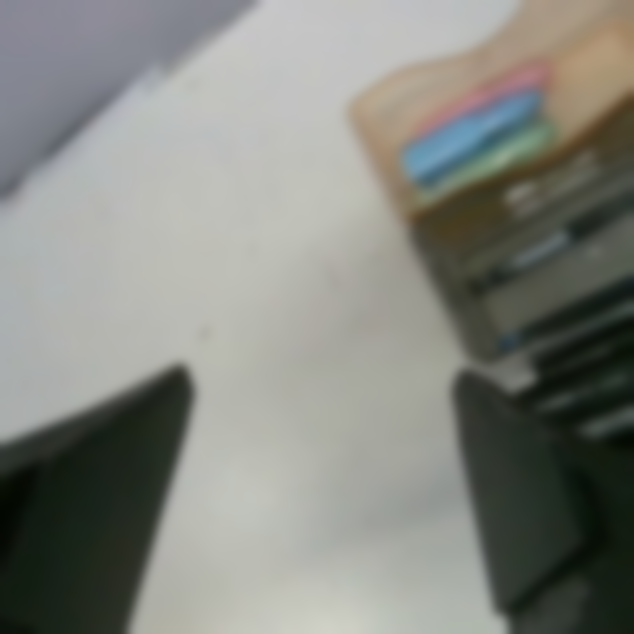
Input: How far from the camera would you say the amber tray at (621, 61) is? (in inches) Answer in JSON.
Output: {"answer_in": 11.4}
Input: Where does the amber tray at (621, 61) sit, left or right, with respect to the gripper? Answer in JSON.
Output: {"answer": "right"}
